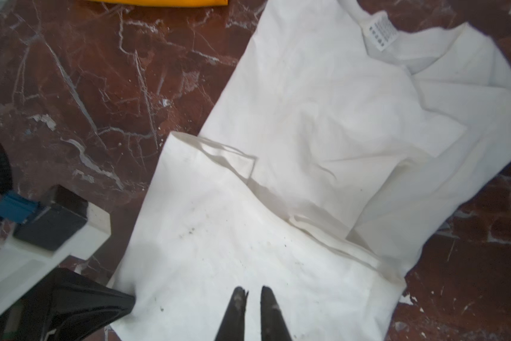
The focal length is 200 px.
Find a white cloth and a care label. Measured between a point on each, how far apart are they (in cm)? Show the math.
White cloth: at (350, 140), depth ≈ 21.3 cm
Care label: at (380, 30), depth ≈ 22.5 cm
Difference across the image ≈ 12.3 cm
Depth difference = 22.5 − 21.3 = 1.2 cm
Total distance = √(difference across the image² + depth difference²) = √(12.3² + 1.2²) = 12.4 cm
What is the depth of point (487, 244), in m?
0.182
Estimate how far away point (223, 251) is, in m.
0.212
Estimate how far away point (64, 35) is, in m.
0.308
